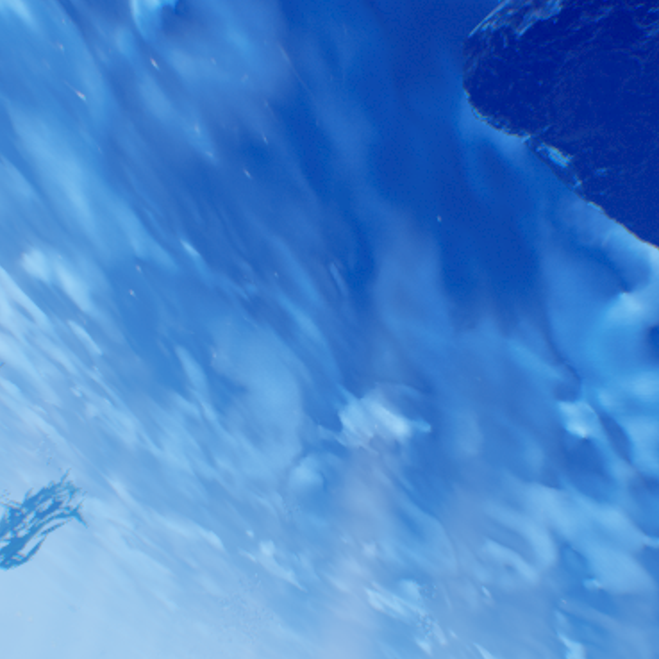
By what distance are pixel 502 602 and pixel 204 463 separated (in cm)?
1083

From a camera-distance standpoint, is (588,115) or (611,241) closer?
(588,115)

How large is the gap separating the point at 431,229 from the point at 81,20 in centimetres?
731

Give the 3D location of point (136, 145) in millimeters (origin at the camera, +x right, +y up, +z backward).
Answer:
(-3951, 3679, -12037)

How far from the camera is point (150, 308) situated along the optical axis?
15444 millimetres

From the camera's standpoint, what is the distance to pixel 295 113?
390 inches

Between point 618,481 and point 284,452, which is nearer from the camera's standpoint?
point 618,481

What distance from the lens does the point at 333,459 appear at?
625 inches

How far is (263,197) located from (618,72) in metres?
6.58

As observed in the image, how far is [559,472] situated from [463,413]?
2378 mm

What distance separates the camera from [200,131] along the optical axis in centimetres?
1105

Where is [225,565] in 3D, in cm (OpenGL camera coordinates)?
(-493, -1121, -2588)

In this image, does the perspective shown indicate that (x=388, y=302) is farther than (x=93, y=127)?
No

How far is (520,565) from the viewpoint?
1481 centimetres

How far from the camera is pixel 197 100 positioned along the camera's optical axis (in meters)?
10.7

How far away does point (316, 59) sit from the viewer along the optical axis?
9.19 m

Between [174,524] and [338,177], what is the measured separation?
2066cm

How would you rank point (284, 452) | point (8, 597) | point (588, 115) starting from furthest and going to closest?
point (8, 597)
point (284, 452)
point (588, 115)

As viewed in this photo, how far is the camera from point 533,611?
15.9m

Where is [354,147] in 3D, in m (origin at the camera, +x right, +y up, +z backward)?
(0.39, 2.93, -9.77)

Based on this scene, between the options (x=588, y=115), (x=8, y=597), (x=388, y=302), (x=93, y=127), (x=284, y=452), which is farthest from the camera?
(x=8, y=597)

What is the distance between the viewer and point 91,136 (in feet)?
41.0

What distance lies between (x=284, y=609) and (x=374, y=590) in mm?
8074
